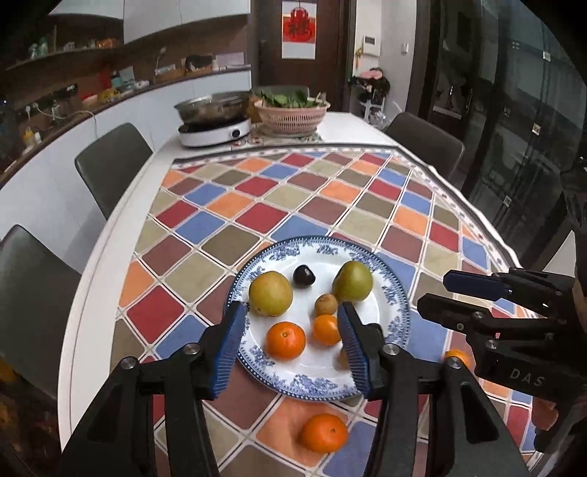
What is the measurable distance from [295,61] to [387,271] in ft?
7.49

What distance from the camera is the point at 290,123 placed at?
60.3 cm

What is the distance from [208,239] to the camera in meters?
0.34

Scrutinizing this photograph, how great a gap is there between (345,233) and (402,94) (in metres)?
1.90

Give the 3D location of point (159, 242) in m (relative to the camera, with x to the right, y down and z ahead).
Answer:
(-0.222, -0.012, 0.334)

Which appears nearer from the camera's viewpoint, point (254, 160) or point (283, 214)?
point (283, 214)

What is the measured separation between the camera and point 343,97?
1.85 meters

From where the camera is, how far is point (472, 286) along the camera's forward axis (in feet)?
0.44

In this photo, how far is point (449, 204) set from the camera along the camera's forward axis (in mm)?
435

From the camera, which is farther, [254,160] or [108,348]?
[254,160]

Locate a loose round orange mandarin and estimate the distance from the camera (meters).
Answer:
(324, 432), 0.140 meters

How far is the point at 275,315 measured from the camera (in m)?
0.23

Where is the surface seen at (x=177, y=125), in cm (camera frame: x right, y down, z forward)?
(-92.3, -100.8, 146.2)

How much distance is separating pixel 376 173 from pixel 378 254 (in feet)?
0.92

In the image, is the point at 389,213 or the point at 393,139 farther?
the point at 393,139

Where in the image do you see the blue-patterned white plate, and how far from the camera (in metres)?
(398,305), 0.248 metres

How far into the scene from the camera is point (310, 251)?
31.1 centimetres

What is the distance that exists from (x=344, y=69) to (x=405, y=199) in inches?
81.79

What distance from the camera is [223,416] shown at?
17.1 cm
